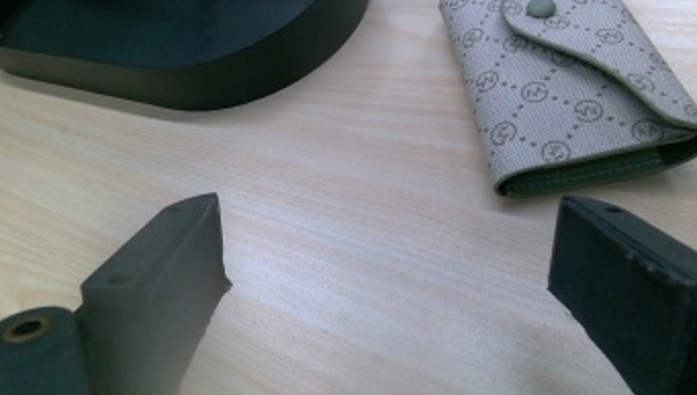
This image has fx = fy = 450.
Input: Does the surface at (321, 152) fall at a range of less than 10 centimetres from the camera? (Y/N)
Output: N
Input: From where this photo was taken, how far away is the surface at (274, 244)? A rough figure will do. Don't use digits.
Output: seventeen centimetres
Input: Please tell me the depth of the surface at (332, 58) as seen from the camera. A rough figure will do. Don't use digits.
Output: twenty-two centimetres
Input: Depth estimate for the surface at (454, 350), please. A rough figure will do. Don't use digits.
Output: fourteen centimetres
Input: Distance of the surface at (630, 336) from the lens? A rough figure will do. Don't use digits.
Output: seven centimetres
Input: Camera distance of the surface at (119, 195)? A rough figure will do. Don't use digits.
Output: twenty centimetres
